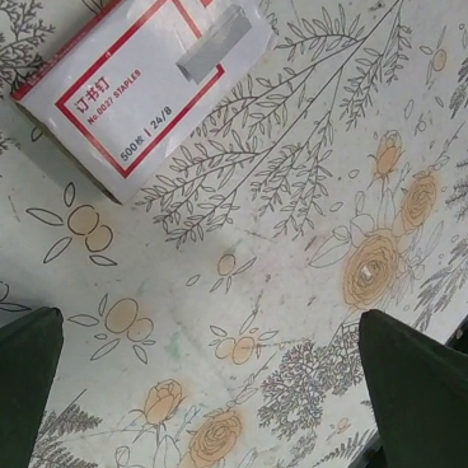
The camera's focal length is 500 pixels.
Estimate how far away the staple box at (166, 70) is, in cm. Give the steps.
Real size ~ 3.9 cm
Opposite edges: (104, 8), (209, 113)
Size in the image = sqrt((209 - 104)**2 + (113 - 8)**2) = 148 px
Depth = focal length * real size / size in the image = 500 * 3.9 / 148 = 13.2 cm
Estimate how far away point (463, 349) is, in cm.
33.5
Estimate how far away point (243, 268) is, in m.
0.190
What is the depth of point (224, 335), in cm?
19.6
